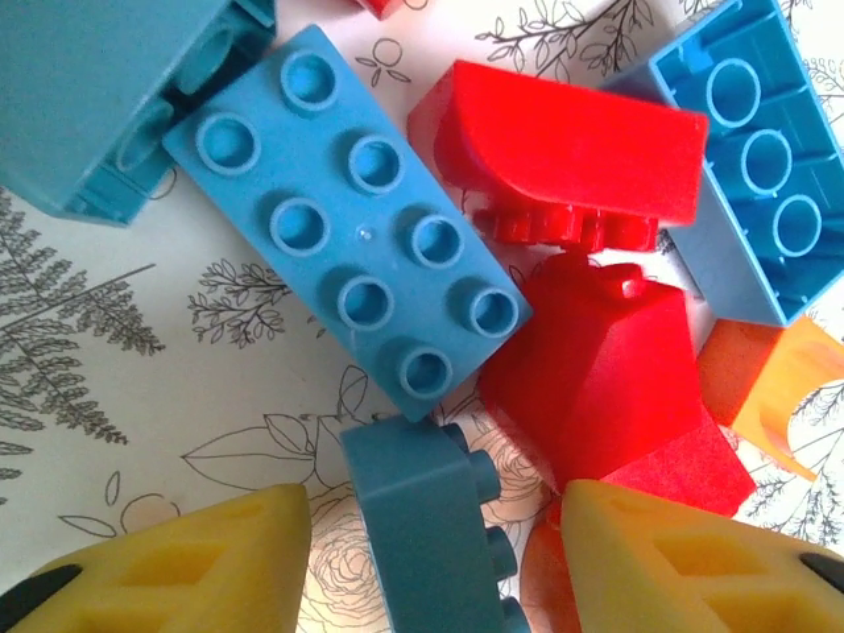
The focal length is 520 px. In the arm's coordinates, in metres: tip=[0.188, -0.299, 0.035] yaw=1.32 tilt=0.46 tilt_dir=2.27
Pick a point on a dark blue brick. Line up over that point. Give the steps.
Dark blue brick: at (422, 521)
Spot straight below the gripper: (436, 505)
Gap right in the picture ≈ -0.007 m
Gap up in the picture ≈ 0.006 m, after correcting for the viewing angle (in raw pixels, the point is below the landing spot)
Picture right, in the arm's axes = (cos(yaw), sin(yaw)) = (cos(1.32), sin(1.32)) = (0.248, 0.969)
Picture up, in the arm's axes = (-sin(yaw), cos(yaw)) = (-0.969, 0.248)
Move = gap right · picture right + gap up · picture up = -0.007 · (0.248, 0.969) + 0.006 · (-0.969, 0.248) = (-0.008, -0.005) m
New position = tip + move = (0.188, -0.299) + (-0.008, -0.005) = (0.180, -0.304) m
Distance to move = √((-0.008)² + (-0.005)²) = 0.009 m
Lined up before moving (within 0.02 m)? 0.009 < 0.02, so yes
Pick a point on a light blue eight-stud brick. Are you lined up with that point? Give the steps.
Light blue eight-stud brick: at (350, 252)
Spot straight below the gripper: (436, 505)
Gap right in the picture ≈ -0.015 m
Gap up in the picture ≈ 0.046 m
Picture right, in the arm's axes = (cos(yaw), sin(yaw)) = (cos(1.32), sin(1.32)) = (0.248, 0.969)
Picture up, in the arm's axes = (-sin(yaw), cos(yaw)) = (-0.969, 0.248)
Move = gap right · picture right + gap up · picture up = -0.015 · (0.248, 0.969) + 0.046 · (-0.969, 0.248) = (-0.048, -0.003) m
New position = tip + move = (0.188, -0.299) + (-0.048, -0.003) = (0.140, -0.302) m
Distance to move = √((-0.048)² + (-0.003)²) = 0.048 m
Lined up (within 0.02 m)? 0.048 ≥ 0.02, so no
